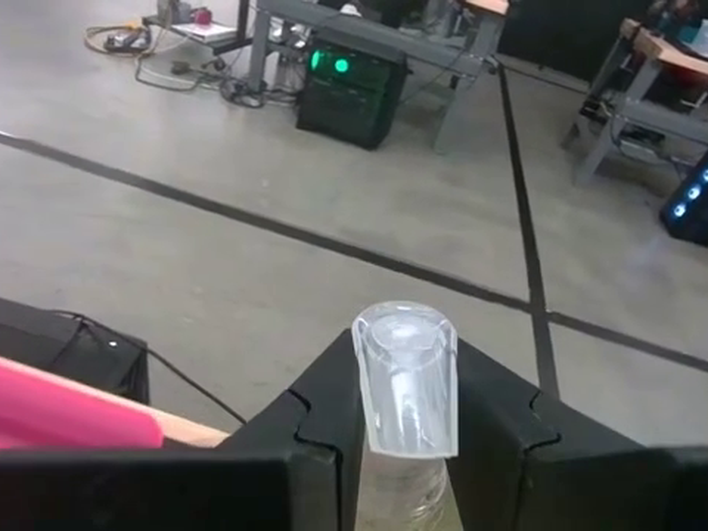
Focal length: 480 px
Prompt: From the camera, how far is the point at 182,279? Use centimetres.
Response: I'd say 167.8 centimetres.

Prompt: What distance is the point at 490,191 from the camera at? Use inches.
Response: Its depth is about 105.8 inches.

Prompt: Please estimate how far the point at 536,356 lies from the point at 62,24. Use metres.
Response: Estimated: 3.357 metres.

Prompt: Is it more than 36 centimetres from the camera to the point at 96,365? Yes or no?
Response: Yes

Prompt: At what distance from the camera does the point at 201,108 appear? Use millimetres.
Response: Close to 2639 millimetres.

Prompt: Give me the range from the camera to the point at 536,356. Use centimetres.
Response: Estimated at 179.1 centimetres.

